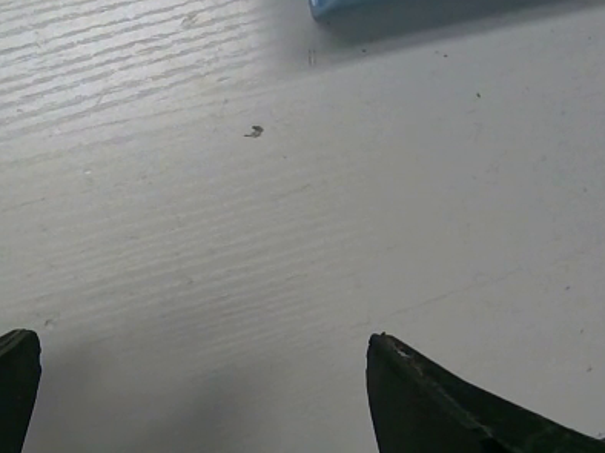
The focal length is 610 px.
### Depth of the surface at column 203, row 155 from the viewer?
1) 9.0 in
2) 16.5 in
1)

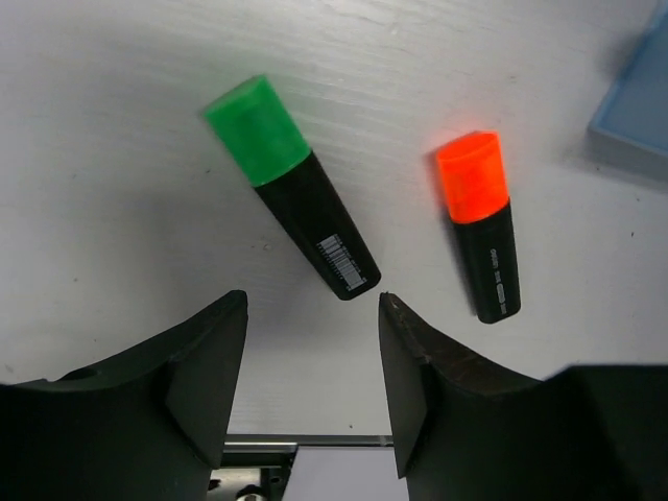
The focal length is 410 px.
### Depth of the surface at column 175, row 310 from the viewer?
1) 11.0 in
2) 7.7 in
2)

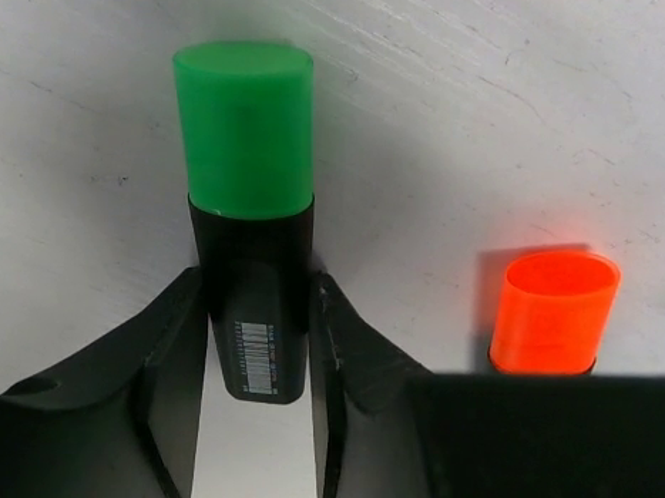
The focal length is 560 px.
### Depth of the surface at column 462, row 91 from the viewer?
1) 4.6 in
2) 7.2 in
1)

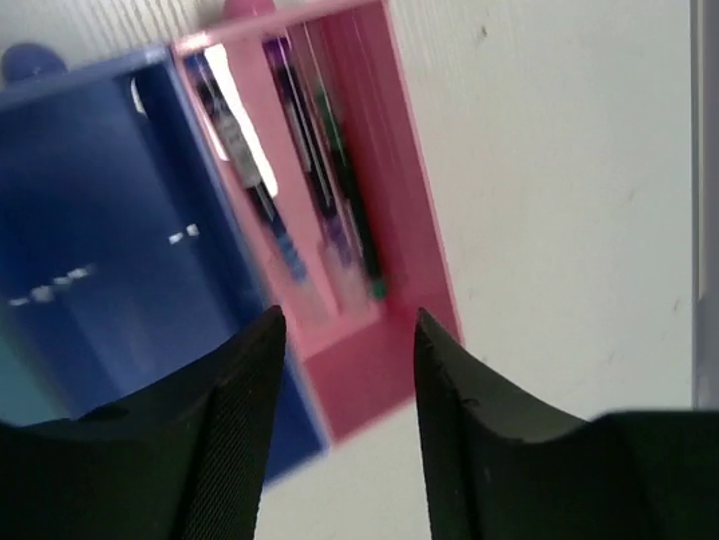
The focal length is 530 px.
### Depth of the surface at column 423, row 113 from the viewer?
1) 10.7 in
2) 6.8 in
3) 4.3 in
1)

